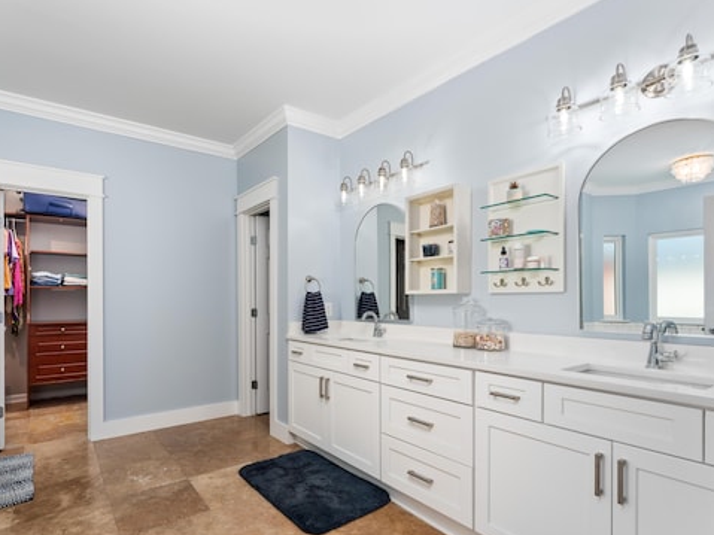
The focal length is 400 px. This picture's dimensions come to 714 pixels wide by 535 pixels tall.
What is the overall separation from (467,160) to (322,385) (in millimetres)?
1768

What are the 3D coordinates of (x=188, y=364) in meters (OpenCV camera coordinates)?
(-1.62, 0.93, 3.67)

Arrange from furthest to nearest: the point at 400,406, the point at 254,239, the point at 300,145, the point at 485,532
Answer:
the point at 254,239
the point at 300,145
the point at 400,406
the point at 485,532

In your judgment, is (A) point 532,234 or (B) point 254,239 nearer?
(A) point 532,234

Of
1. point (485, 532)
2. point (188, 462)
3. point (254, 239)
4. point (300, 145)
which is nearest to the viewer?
point (485, 532)

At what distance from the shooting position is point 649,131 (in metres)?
1.96

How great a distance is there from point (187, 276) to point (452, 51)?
2848 mm

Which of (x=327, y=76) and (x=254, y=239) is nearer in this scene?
(x=327, y=76)

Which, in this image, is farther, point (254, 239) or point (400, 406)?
point (254, 239)

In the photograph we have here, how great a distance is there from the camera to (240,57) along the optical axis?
2.60m

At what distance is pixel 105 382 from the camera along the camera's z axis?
3.19 m

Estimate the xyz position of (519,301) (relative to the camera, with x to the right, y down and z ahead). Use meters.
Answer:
(0.89, 0.20, 2.36)

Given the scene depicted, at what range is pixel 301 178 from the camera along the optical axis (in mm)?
3380

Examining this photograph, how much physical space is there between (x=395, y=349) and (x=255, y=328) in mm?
2037

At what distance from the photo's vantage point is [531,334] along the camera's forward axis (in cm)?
227

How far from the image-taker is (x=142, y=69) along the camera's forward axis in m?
2.65

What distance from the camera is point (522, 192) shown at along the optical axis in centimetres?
235

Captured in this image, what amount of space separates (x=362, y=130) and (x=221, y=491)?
2870 millimetres

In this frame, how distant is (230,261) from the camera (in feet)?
13.1

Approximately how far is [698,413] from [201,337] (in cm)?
355

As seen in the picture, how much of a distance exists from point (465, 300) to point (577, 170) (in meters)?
0.92

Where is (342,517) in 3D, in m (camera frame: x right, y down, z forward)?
(-0.09, 1.35, 2.11)

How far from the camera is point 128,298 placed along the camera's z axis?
11.1 ft
